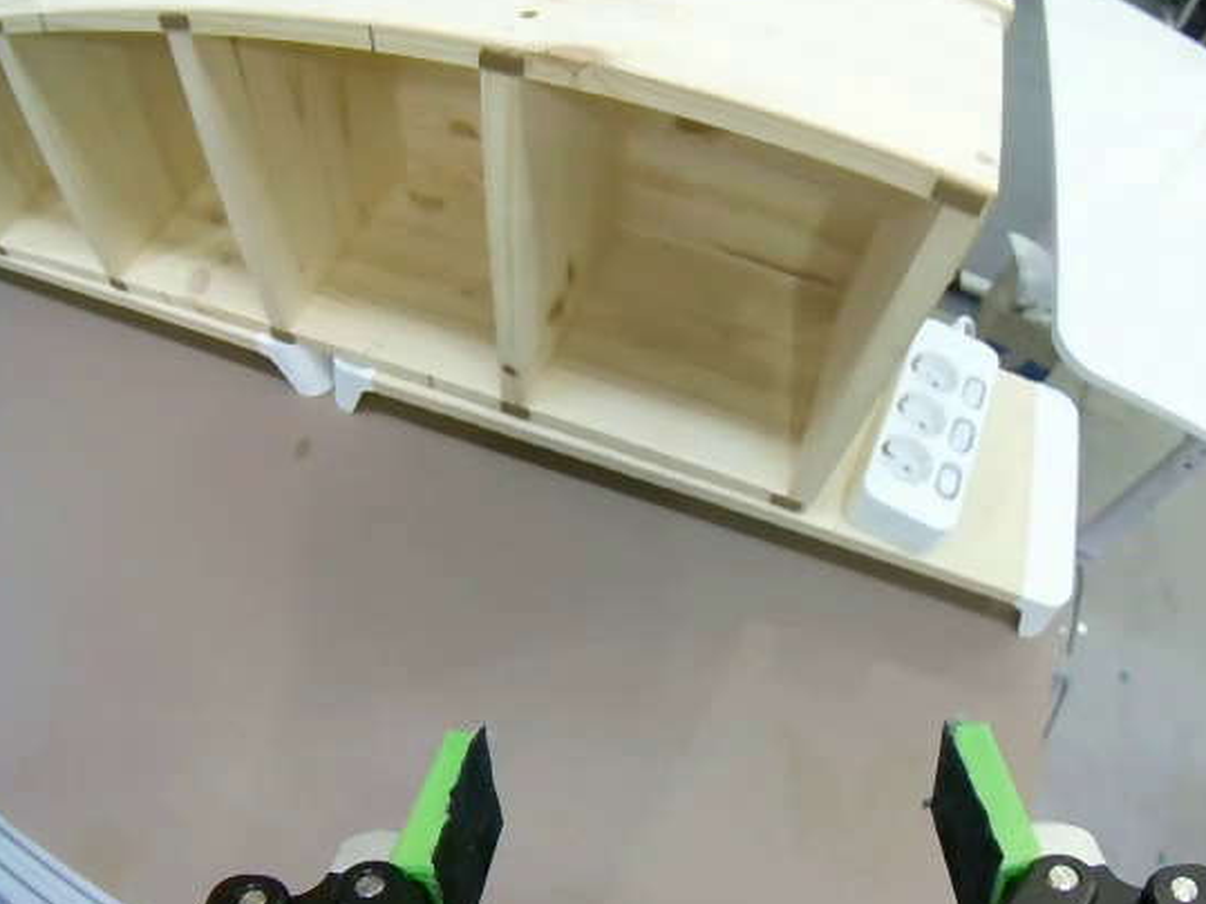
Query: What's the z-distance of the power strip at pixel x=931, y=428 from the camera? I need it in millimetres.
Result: 541
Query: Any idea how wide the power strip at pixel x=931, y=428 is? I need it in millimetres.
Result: 67
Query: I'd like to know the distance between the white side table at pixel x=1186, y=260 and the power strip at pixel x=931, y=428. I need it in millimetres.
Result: 631
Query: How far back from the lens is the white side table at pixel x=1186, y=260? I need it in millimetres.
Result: 868
